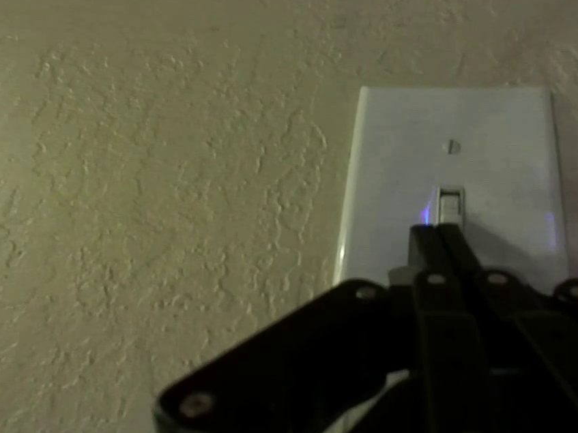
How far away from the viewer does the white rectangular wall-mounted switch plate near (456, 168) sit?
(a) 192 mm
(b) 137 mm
(a)
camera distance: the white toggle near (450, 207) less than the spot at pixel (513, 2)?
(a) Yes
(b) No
(a)
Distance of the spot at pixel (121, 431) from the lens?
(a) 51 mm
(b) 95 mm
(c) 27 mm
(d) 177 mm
(d)
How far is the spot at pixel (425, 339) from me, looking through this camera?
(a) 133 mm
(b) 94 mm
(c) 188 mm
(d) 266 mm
(b)
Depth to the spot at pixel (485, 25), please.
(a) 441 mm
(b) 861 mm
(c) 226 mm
(c)
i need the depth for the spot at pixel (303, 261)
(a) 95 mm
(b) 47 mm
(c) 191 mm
(c)
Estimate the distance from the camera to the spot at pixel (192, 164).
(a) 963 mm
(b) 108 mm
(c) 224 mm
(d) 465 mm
(c)
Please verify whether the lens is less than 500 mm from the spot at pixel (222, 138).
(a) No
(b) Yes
(b)
